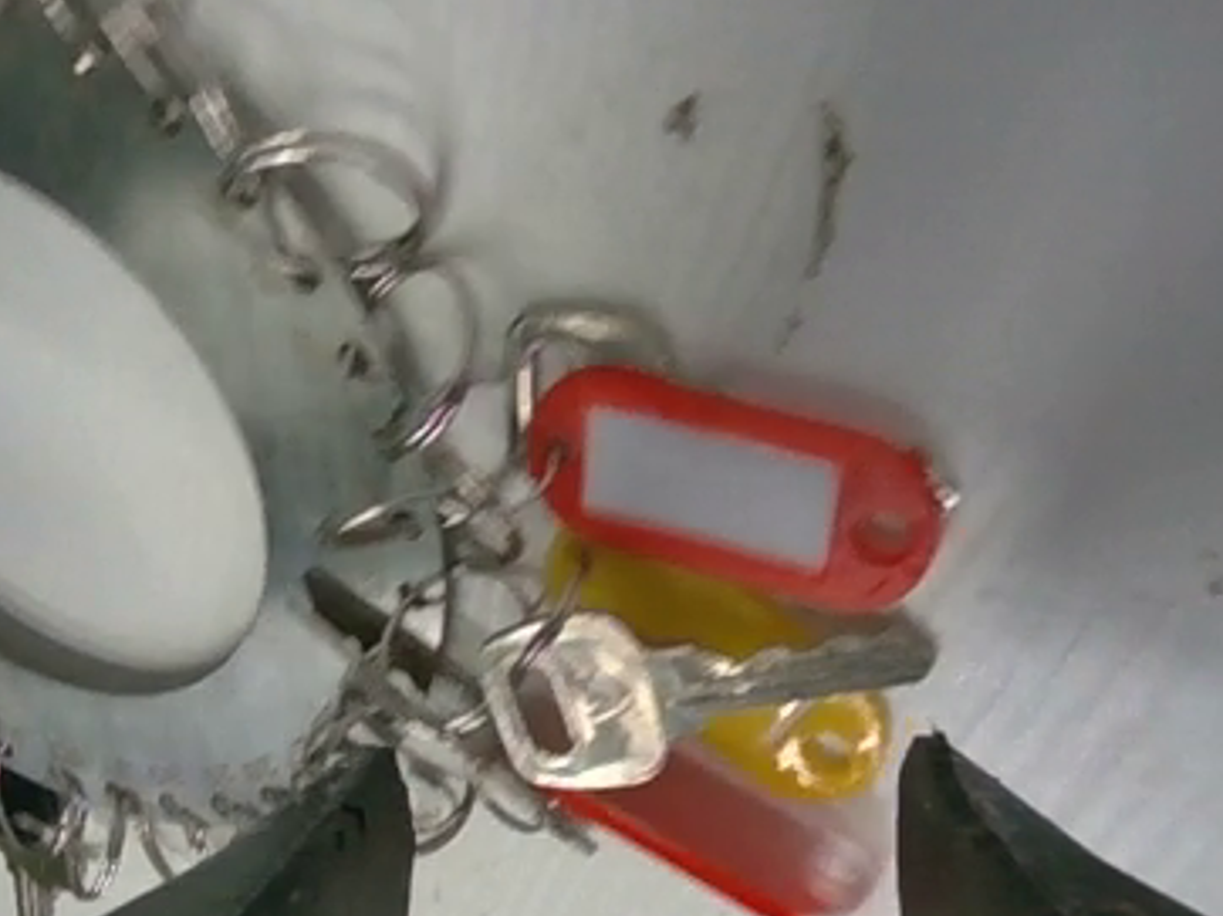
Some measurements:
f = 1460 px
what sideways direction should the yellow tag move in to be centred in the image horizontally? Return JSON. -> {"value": "left"}
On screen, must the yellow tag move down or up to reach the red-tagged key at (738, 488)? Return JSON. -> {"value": "up"}
